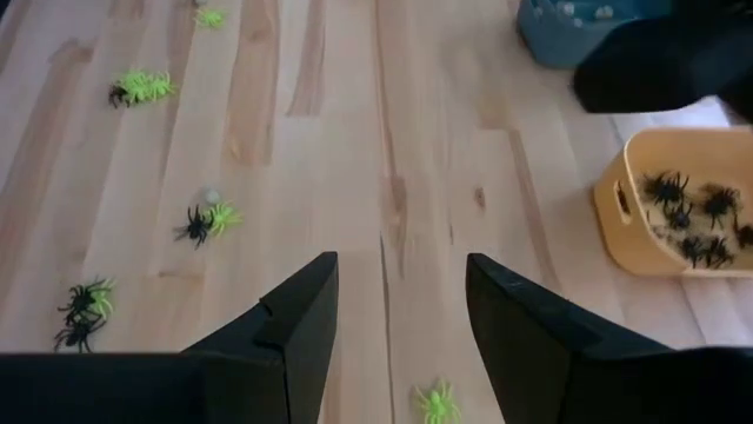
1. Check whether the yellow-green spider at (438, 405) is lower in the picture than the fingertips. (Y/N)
Y.
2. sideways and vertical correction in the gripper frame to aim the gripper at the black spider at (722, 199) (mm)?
Go 278 mm right and 47 mm down.
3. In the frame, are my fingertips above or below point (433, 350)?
In the frame, the fingertips are above point (433, 350).
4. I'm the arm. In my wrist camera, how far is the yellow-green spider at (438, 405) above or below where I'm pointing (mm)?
Estimate: 152 mm down.
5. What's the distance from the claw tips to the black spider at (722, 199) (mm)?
Roughly 346 mm.
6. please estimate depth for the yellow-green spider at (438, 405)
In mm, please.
Roughly 248 mm from the viewpoint.
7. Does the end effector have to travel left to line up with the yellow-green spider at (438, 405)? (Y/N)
N
